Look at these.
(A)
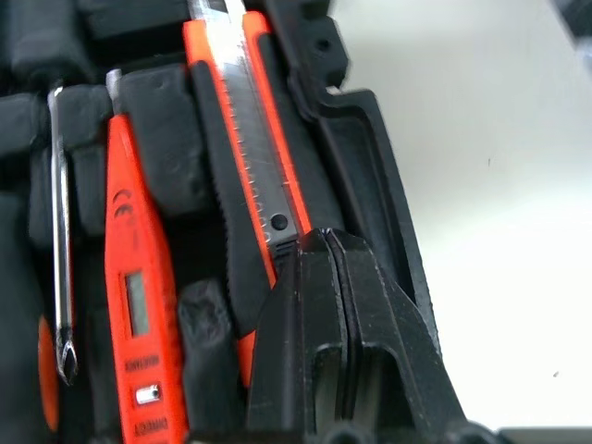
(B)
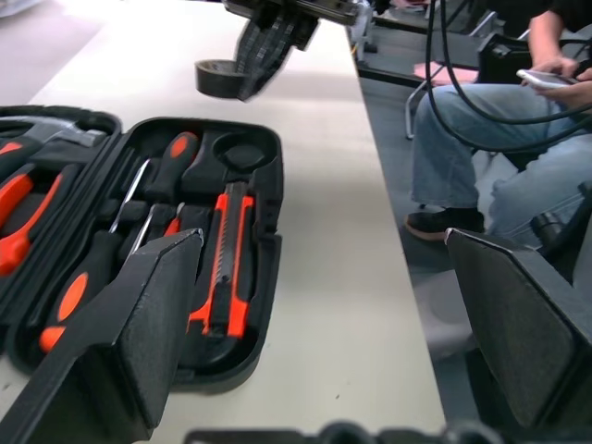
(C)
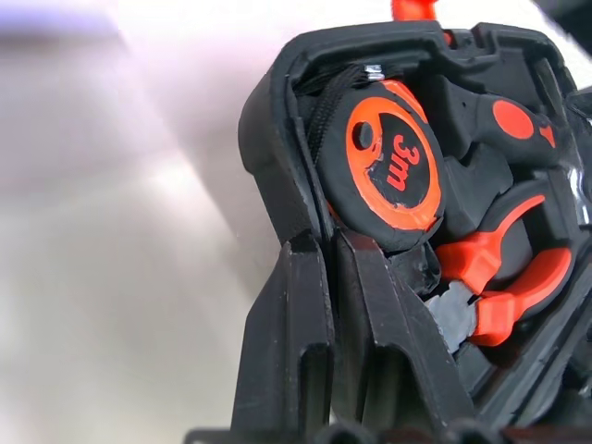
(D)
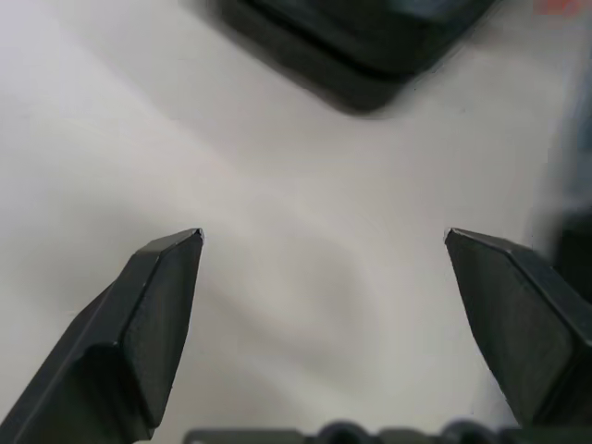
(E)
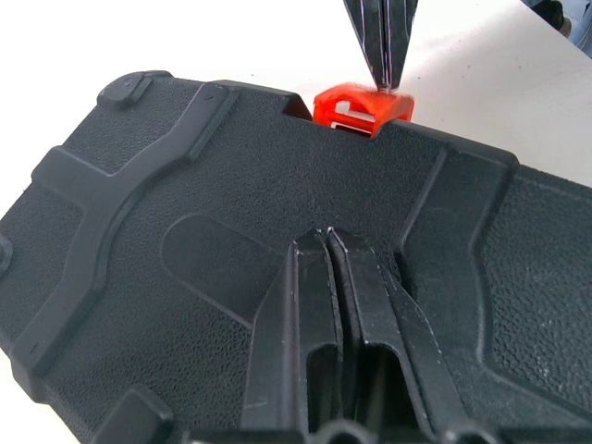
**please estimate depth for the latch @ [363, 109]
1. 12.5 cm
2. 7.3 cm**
1

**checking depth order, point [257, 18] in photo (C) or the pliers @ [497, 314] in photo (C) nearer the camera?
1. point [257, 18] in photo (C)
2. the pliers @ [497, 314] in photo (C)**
2

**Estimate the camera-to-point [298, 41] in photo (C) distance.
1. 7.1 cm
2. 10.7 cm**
2

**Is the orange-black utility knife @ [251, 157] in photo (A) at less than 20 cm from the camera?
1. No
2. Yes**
2

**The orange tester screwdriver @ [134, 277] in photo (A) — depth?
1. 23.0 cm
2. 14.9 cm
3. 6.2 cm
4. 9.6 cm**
4

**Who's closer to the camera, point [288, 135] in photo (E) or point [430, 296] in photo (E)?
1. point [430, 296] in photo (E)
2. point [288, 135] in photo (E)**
1

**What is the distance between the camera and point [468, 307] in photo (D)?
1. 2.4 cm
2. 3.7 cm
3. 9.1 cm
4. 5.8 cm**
3

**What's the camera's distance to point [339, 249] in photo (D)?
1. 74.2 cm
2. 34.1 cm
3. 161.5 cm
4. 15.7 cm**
4

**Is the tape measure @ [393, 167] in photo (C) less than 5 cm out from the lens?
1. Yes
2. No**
2

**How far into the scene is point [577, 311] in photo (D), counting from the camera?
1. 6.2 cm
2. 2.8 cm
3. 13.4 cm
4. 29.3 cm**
1

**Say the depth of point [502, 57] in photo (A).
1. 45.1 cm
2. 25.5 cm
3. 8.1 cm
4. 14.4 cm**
4

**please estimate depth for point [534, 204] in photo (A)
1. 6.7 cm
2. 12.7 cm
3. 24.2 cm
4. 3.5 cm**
2

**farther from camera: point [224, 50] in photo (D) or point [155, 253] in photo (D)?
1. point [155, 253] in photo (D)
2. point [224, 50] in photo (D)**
2

